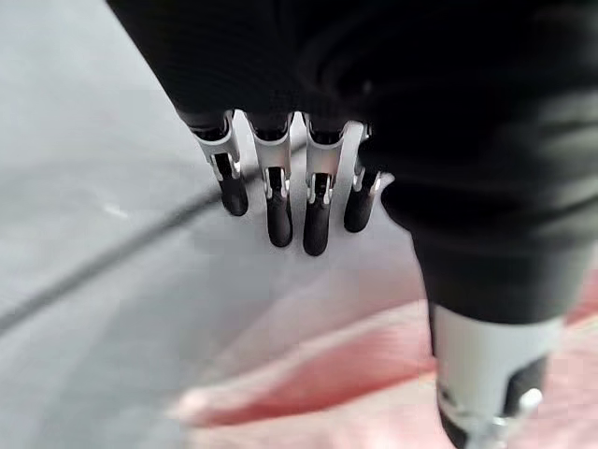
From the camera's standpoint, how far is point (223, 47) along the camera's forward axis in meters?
0.063

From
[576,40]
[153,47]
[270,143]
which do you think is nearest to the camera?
[576,40]

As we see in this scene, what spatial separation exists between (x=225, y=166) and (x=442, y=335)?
117 mm

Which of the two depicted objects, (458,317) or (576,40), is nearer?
(576,40)

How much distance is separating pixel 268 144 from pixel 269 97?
56 mm

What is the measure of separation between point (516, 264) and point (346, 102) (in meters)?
0.048

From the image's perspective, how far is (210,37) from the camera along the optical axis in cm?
6.1

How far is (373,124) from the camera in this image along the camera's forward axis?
0.212 ft

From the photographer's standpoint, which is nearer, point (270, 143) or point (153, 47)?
point (153, 47)

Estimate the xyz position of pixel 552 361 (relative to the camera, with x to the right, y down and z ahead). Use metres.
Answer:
(0.142, 0.069, 0.167)

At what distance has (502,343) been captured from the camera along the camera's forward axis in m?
0.063

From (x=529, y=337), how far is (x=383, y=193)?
0.146 ft

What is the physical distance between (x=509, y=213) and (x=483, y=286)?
0.048 feet

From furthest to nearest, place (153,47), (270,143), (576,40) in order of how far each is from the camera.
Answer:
(270,143), (153,47), (576,40)

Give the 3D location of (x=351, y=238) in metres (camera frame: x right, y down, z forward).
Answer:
(0.028, -0.002, 0.178)

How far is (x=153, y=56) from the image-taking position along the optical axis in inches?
2.69

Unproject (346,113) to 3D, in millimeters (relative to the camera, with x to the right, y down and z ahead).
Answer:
(10, -31, 71)

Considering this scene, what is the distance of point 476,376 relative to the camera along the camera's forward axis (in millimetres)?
71

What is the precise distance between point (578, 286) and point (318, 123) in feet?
0.294

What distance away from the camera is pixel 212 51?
0.065 meters

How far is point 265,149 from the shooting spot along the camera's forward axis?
0.136m

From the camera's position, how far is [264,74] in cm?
7.0

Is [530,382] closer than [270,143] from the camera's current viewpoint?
Yes
